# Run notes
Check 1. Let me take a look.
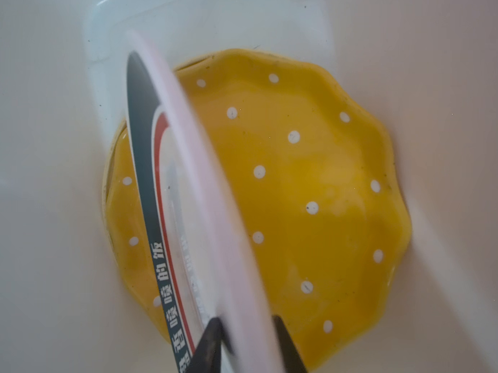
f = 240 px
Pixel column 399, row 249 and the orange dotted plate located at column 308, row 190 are 59 millimetres apart.
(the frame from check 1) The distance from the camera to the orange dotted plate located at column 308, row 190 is 157 millimetres.
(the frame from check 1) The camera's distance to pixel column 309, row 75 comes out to 146 millimetres.
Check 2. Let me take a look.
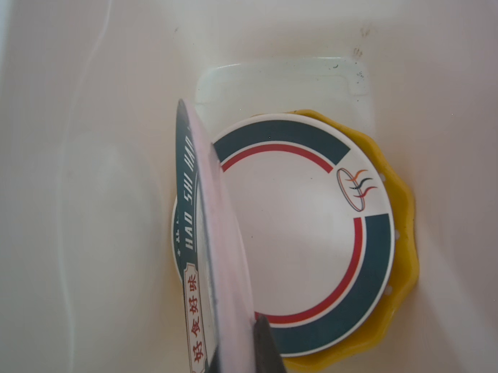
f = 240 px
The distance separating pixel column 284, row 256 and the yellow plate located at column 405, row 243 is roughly 89 millimetres.
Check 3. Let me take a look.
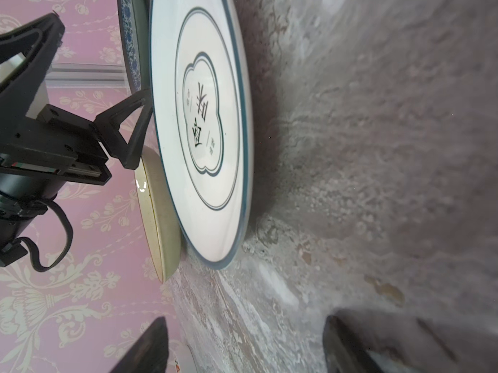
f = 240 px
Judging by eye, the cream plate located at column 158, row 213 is 252 millimetres from the camera.
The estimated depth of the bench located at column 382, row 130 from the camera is 66 millimetres.
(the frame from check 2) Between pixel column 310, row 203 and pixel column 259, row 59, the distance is 165 millimetres.
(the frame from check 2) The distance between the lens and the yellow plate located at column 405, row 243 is 177 millimetres.
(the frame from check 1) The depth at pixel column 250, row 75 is 156 millimetres.
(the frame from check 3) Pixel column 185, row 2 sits 149 millimetres from the camera.
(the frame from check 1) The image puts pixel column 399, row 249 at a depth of 139 millimetres.
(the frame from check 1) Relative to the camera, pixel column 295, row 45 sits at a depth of 190 millimetres.
